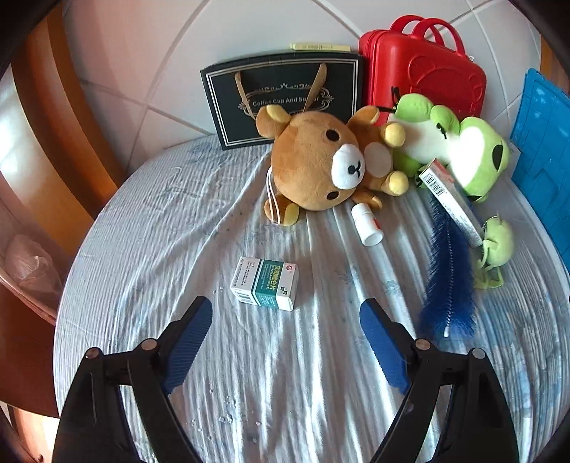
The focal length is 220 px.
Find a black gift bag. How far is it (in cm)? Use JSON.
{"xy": [285, 96], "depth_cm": 32.0}
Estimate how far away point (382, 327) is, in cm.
8.7
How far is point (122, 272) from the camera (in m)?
0.26
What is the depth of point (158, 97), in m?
0.37
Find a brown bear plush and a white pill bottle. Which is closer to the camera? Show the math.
Brown bear plush: at (321, 160), depth: about 20.9 cm
White pill bottle: at (367, 224), depth: about 23.7 cm
Depths: 20.9 < 23.7
Closer: brown bear plush
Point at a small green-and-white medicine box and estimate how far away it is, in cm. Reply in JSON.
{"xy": [264, 284], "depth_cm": 19.7}
